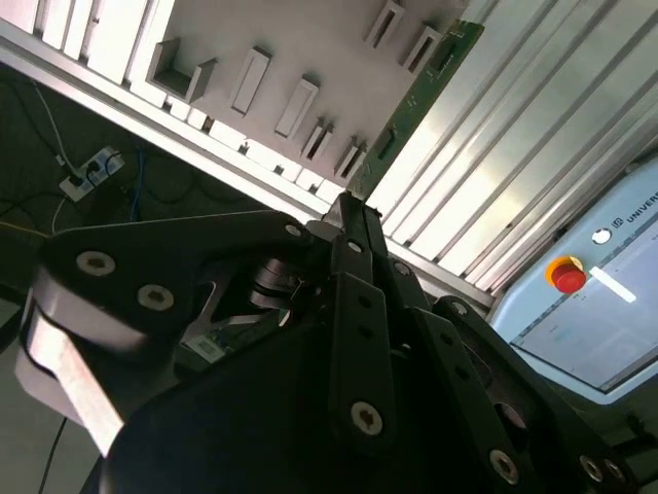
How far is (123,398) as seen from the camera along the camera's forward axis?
6.7 cm

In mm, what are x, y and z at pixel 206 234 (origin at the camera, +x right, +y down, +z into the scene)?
(-29, -2, 97)

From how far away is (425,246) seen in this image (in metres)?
0.448

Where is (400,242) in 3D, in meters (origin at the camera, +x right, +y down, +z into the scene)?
(0.080, -0.002, 0.446)

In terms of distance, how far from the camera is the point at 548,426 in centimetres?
9.2

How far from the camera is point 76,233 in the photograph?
0.256 feet

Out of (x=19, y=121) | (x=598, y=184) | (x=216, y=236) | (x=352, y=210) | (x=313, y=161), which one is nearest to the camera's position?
(x=216, y=236)

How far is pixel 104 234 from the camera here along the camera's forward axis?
0.081 metres

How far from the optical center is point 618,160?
1.276 feet

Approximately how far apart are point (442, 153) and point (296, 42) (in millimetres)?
168

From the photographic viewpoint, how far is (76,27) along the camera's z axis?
1.143 feet

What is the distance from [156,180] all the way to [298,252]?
1.332 meters

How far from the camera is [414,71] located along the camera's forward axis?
0.332 metres

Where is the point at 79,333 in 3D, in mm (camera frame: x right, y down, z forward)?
(-43, 16, 71)

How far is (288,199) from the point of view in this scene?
0.429m

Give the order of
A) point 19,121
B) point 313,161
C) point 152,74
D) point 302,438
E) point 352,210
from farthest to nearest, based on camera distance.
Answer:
point 19,121, point 313,161, point 152,74, point 352,210, point 302,438

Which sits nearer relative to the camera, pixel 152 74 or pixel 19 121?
pixel 152 74

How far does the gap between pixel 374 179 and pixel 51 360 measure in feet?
0.420

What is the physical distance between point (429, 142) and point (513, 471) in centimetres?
35.5

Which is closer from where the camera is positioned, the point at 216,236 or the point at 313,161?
the point at 216,236

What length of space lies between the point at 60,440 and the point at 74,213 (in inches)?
30.93

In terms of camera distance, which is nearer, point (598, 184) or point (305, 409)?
point (305, 409)

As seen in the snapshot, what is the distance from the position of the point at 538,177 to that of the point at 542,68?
10.3 cm
